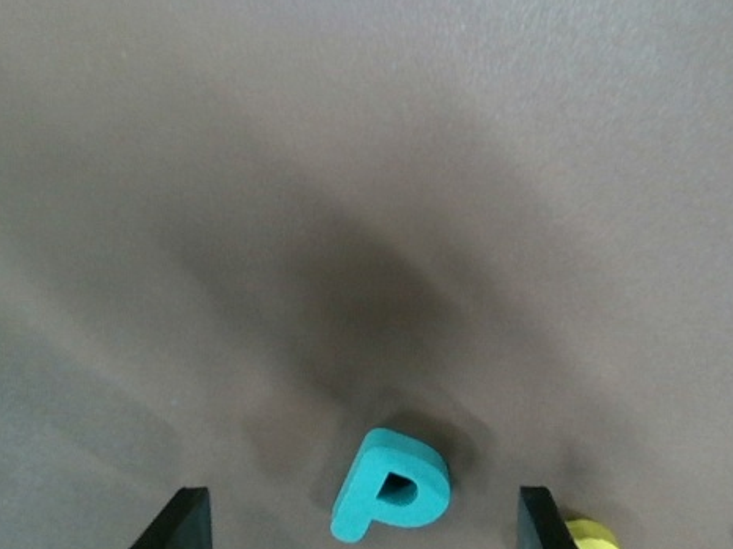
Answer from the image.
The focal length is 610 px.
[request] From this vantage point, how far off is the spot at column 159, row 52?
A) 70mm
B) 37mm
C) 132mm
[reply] C
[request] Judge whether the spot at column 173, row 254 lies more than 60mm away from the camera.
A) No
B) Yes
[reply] B
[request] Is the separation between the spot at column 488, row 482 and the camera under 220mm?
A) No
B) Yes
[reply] B
